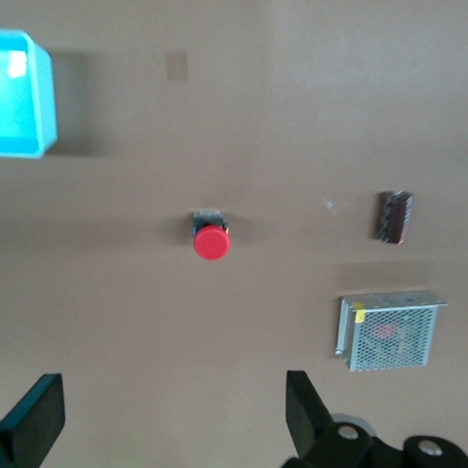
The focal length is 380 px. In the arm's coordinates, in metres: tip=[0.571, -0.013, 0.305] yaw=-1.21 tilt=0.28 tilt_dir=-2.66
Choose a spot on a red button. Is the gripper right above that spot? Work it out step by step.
Red button: pixel (212, 241)
Spot straight below the gripper: (181, 195)
Offset right in the picture ≈ 0.032 m
Offset up in the picture ≈ -0.032 m
Picture right, in the arm's axes = (cos(yaw), sin(yaw)) = (cos(-1.21), sin(-1.21)) = (0.353, -0.936)
Picture up, in the arm's axes = (-sin(yaw), cos(yaw)) = (0.936, 0.353)
Move = offset right * picture right + offset up * picture up = 0.032 * (0.353, -0.936) + (-0.032) * (0.936, 0.353) = (-0.019, -0.041) m
Target = tip + move = (0.571, -0.013) + (-0.019, -0.041) = (0.552, -0.054) m
Length of the move = sqrt((-0.019)^2 + (-0.041)^2) = 0.045 m
Lined up (within 0.02 m)? 0.045 >= 0.02, so no
